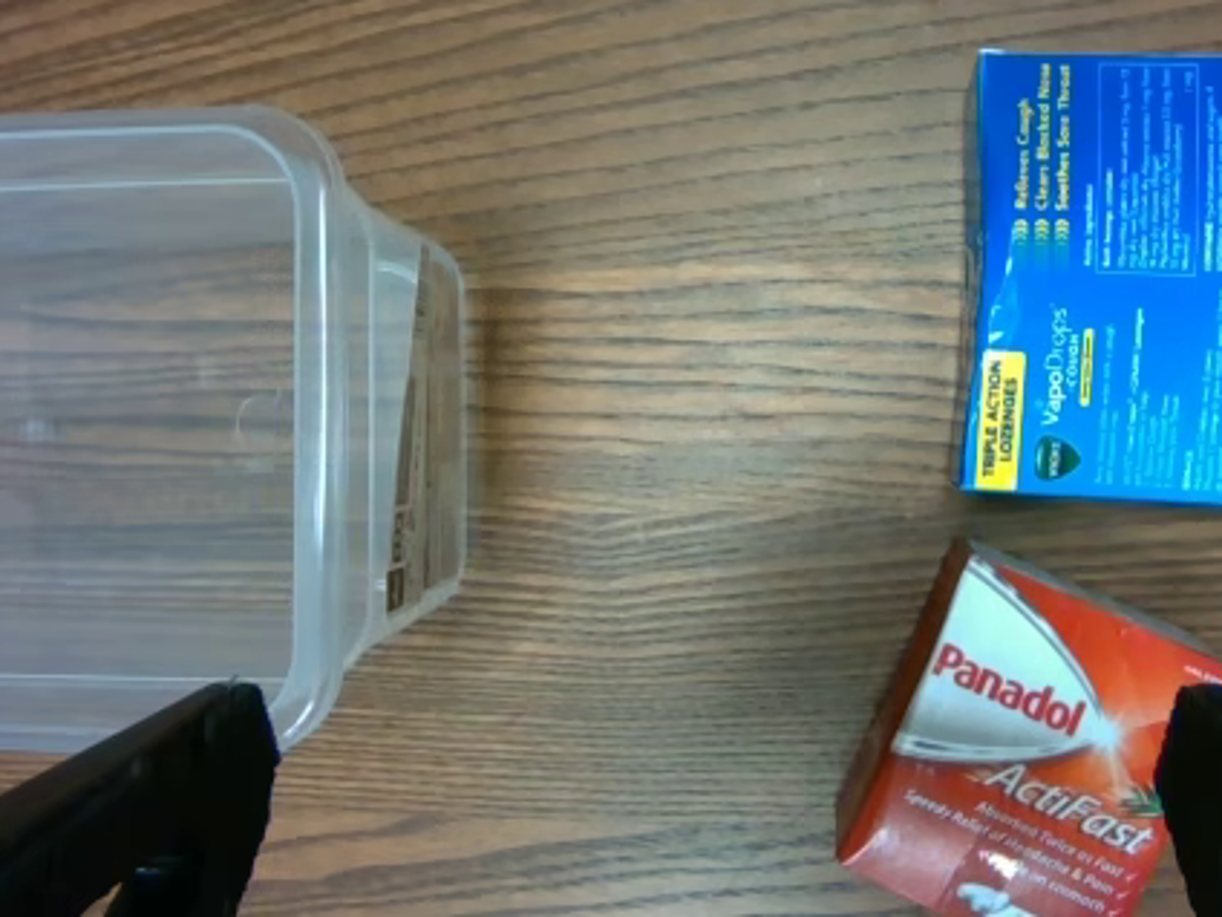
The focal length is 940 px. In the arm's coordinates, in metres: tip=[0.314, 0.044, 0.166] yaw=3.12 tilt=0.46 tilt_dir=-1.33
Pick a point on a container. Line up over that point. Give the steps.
Container: at (131, 483)
Going straight down, the gripper lands at: (782, 525)
Error right in the image ~ -0.211 m
Error up in the image ~ 0.007 m
Image right, in the arm's axes = (cos(yaw), sin(yaw)) = (cos(3.12), sin(3.12)) = (-1.000, 0.022)
Image up, in the arm's axes = (-sin(yaw), cos(yaw)) = (-0.022, -1.000)
Move = error right * image right + error up * image up = -0.211 * (-1.000, 0.022) + 0.007 * (-0.022, -1.000) = (0.211, -0.012) m
New position = tip + move = (0.314, 0.044) + (0.211, -0.012) = (0.525, 0.032) m
Distance to move = sqrt(0.211**2 + (-0.012)**2) = 0.211 m
Lined up already (within 0.02 m)? 0.211 >= 0.02, so no
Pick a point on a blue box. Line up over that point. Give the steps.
Blue box: at (1145, 151)
Going straight down, the gripper lands at: (782, 525)
Error right in the image ~ 0.090 m
Error up in the image ~ 0.098 m
Image right, in the arm's axes = (cos(yaw), sin(yaw)) = (cos(3.12), sin(3.12)) = (-1.000, 0.022)
Image up, in the arm's axes = (-sin(yaw), cos(yaw)) = (-0.022, -1.000)
Move = error right * image right + error up * image up = 0.090 * (-1.000, 0.022) + 0.098 * (-0.022, -1.000) = (-0.092, -0.096) m
New position = tip + move = (0.314, 0.044) + (-0.092, -0.096) = (0.222, -0.052) m
Distance to move = sqrt((-0.092)**2 + (-0.096)**2) = 0.133 m
Lined up already (within 0.02 m)? 0.133 >= 0.02, so no
